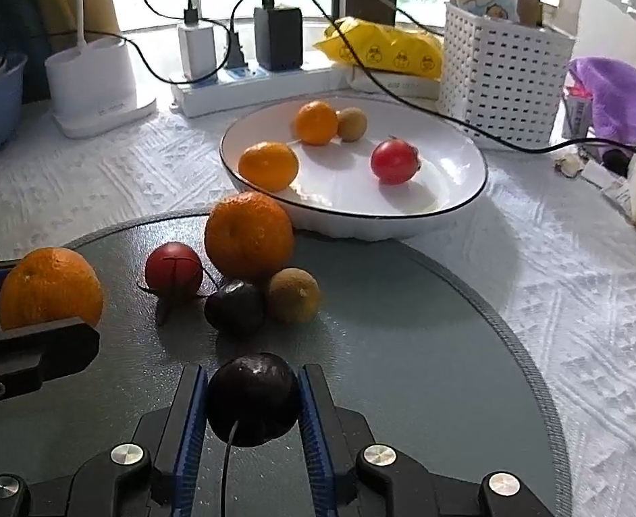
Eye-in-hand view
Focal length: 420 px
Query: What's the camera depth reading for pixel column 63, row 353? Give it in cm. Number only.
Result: 10
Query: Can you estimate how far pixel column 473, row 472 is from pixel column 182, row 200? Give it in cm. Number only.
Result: 23
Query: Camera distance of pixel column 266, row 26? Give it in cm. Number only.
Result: 36
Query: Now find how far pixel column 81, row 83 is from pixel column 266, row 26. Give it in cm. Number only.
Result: 19
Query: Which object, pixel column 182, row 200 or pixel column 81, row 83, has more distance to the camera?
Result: pixel column 81, row 83
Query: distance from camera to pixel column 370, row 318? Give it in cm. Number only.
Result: 20
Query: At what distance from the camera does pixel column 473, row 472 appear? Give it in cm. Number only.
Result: 14
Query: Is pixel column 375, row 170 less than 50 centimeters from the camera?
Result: Yep.
